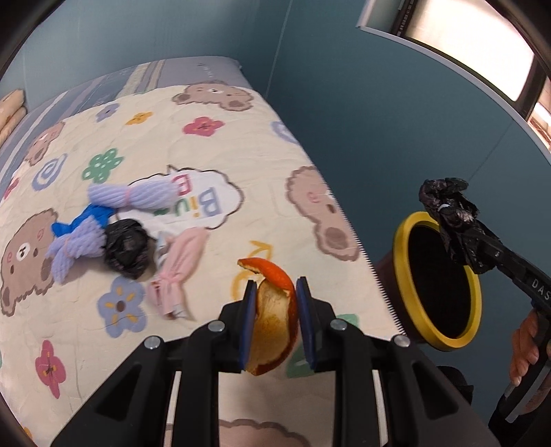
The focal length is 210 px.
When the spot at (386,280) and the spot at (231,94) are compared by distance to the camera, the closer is the spot at (386,280).
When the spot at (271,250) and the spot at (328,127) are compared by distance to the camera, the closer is the spot at (271,250).
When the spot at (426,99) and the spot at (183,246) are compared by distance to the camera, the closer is the spot at (183,246).
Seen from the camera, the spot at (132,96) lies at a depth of 412 millimetres.
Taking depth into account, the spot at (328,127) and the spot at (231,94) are 546 millimetres apart.
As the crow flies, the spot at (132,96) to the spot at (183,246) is 552 millimetres.
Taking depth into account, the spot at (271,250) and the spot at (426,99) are 617 millimetres apart.
